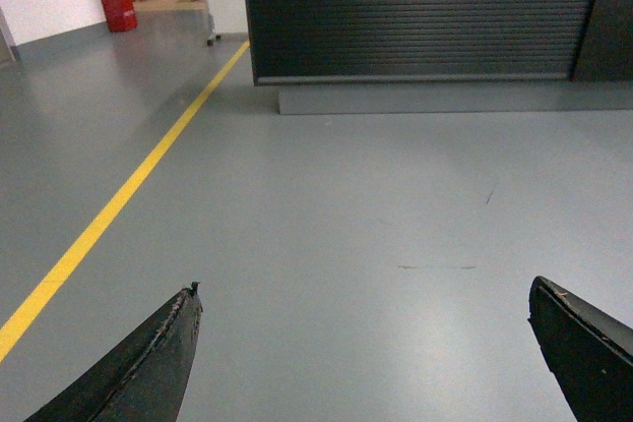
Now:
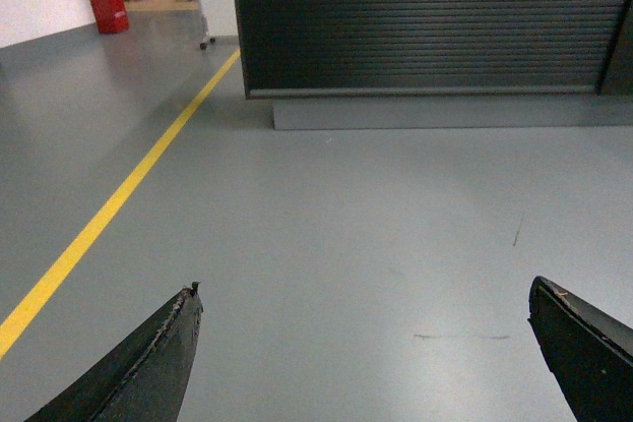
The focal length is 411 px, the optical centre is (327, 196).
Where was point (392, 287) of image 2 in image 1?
[384, 235]
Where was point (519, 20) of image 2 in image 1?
[499, 14]
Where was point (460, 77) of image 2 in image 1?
[447, 66]
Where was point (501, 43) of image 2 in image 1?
[483, 34]
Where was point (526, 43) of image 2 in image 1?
[505, 34]
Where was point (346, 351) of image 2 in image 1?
[346, 280]
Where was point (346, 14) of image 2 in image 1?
[345, 9]
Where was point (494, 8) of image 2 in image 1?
[476, 3]
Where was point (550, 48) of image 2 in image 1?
[526, 39]
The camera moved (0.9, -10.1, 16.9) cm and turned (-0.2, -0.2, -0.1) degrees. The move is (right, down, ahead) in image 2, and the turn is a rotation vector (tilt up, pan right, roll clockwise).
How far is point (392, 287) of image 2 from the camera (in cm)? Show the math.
In image 1: (384, 235)
Lens distortion: small
Without the rotation = (384, 235) rotated by (0.2, 0.2, 0.1) degrees = (385, 234)
Disparity in y = 234 - 287 = -53 px
Pixels from centre = 234 - 196 = 38 px
Depth = (focal length * move down - pixels from centre * move ahead) / disparity = (411 * (-10.1) - 38 * 16.9) / (-53) = (-4151.1 - 642.2) / (-53) = -4793.3 / (-53) = 90.4 cm
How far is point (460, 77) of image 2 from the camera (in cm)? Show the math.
In image 1: (447, 66)
Lens distortion: small
Without the rotation = (447, 66) rotated by (0.2, 0.2, 0.1) degrees = (449, 64)
Disparity in y = 64 - 77 = -13 px
Pixels from centre = 64 - 196 = -132 px
Depth = (focal length * move down - pixels from centre * move ahead) / disparity = (411 * (-10.1) - (-132) * 16.9) / (-13) = (-4151.1 - (-2230.8)) / (-13) = -1920.3 / (-13) = 147.7 cm
